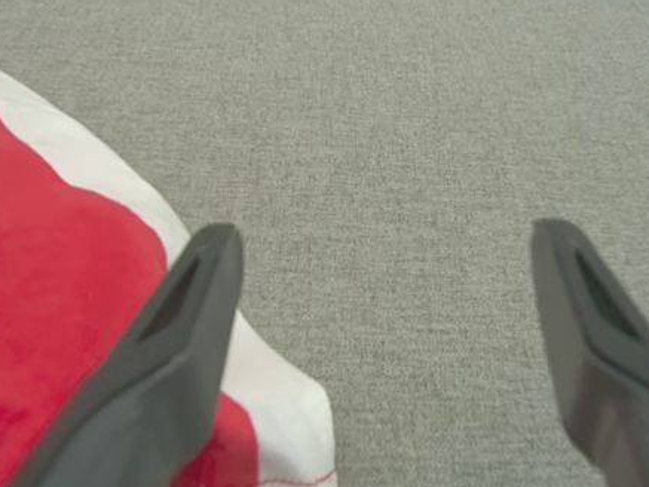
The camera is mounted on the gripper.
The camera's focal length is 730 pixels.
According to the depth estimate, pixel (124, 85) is 10 in from the camera.
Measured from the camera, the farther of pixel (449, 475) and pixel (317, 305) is pixel (317, 305).
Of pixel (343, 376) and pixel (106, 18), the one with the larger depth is pixel (106, 18).
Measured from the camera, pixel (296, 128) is 10 in away.
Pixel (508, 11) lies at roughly 13 in from the camera.
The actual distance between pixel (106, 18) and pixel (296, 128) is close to 4 in.
